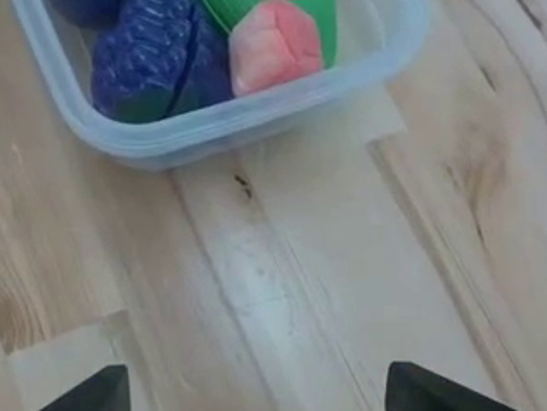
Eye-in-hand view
Question: Measure the width of the small pink fruit from the image. [centimeters] Use a full sentence.
Answer: The estimated width of the small pink fruit is 2.8 cm.

Question: Tell me the distance from the camera to the small pink fruit. [centimeters] Use a full sentence.
Answer: Along the camera's viewing axis, the small pink fruit is 16.8 cm out.

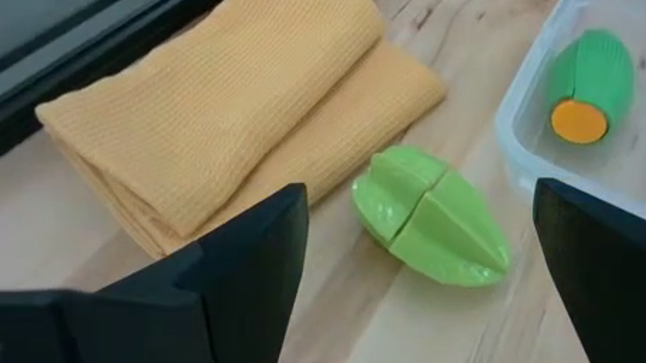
Question: Measure the width of the green pod @ [427, 220] from the image. [centimeters] Use a full sentence.
Answer: The estimated width of the green pod @ [427, 220] is 4.6 cm.

Question: Tell me the distance from the camera to the green pod @ [427, 220]. [centimeters] Use a full sentence.
Answer: Along the camera's viewing axis, the green pod @ [427, 220] is 20.1 cm out.

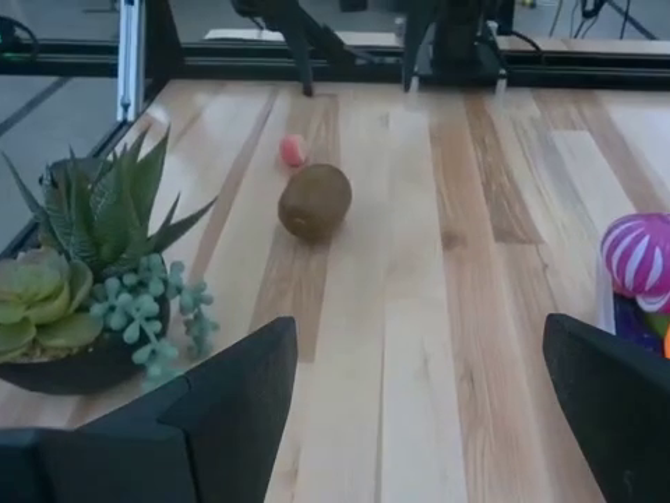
Question: Measure the width of the brown kiwi from the image. [centimeters] Use a full sentence.
Answer: The estimated width of the brown kiwi is 4.8 cm.

Question: Tell me the distance from the camera to the brown kiwi. [centimeters] Use a full sentence.
Answer: Along the camera's viewing axis, the brown kiwi is 33.7 cm out.

